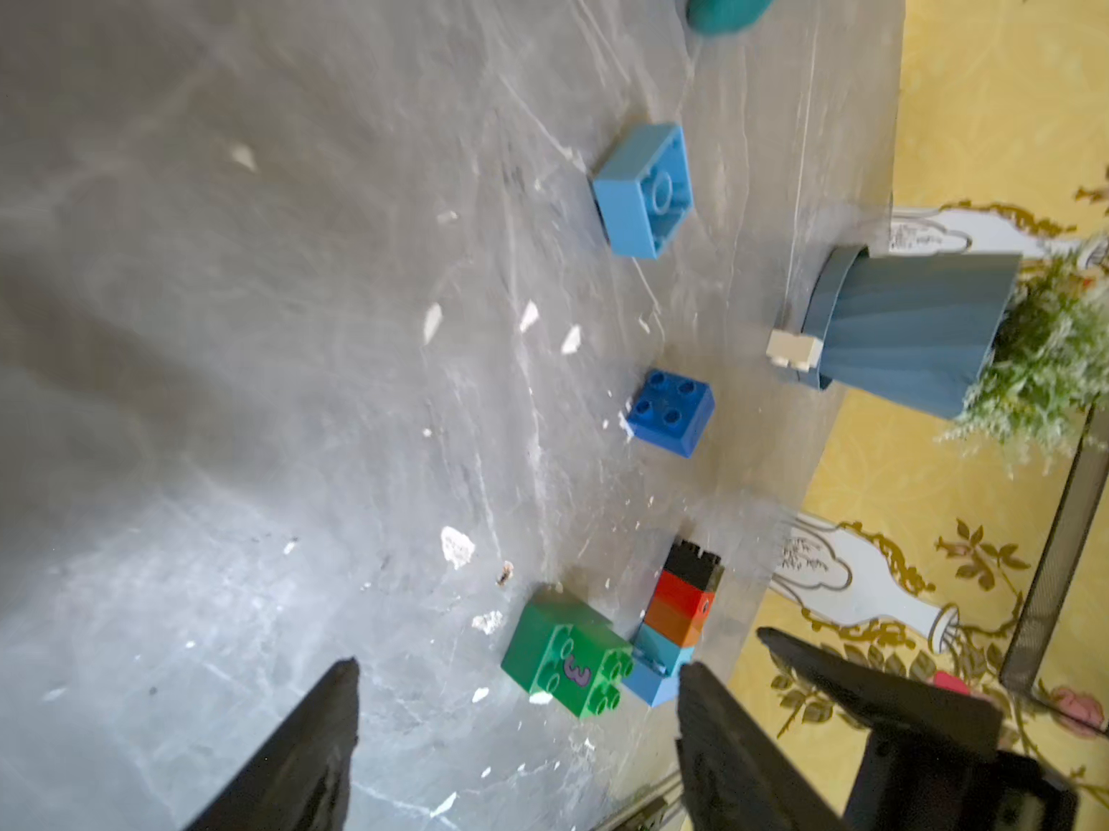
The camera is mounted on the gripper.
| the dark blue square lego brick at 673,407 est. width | 0.036 m. |
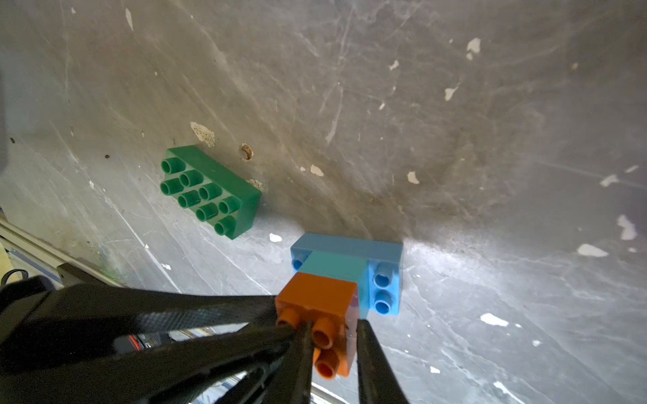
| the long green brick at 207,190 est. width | 0.031 m. |
